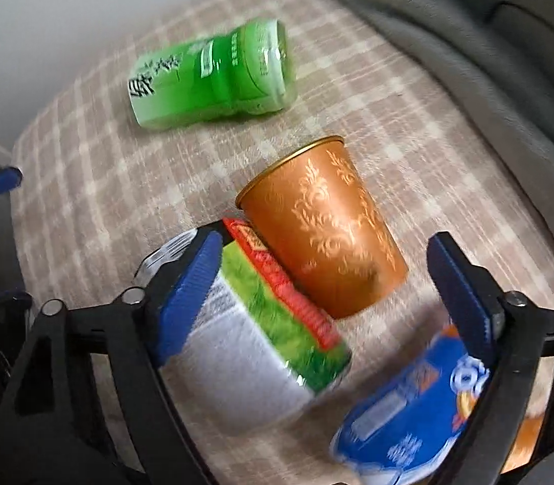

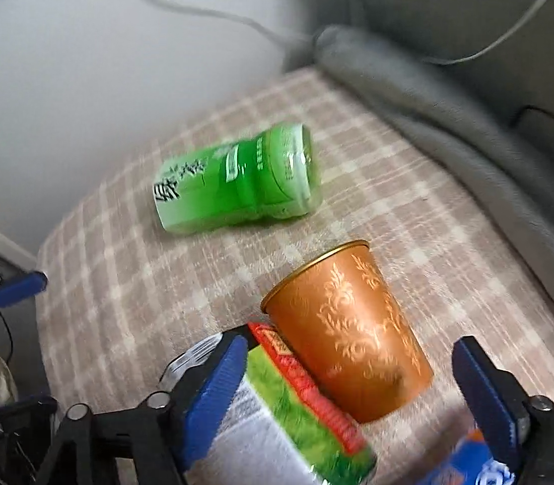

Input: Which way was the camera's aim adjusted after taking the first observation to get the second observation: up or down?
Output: Up
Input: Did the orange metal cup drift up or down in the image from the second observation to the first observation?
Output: Up
